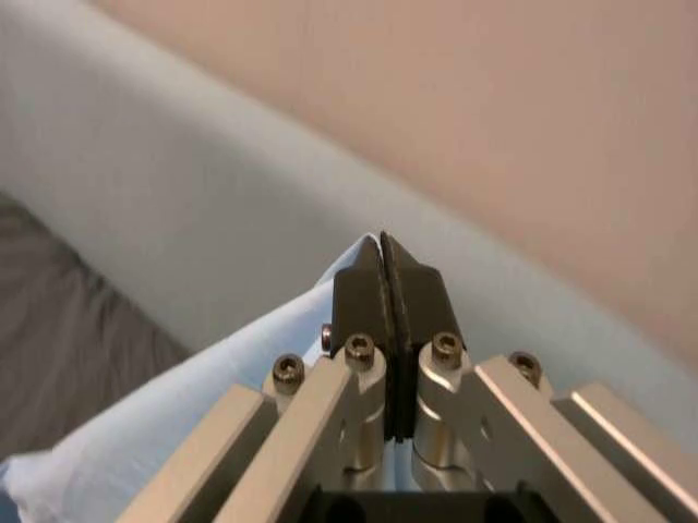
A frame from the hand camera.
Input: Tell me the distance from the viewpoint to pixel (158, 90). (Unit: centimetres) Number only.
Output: 58.0
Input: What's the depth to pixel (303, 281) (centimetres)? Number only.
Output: 54.6
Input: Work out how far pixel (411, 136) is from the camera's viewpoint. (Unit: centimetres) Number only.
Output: 54.7
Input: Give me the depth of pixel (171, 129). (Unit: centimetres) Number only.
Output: 58.0
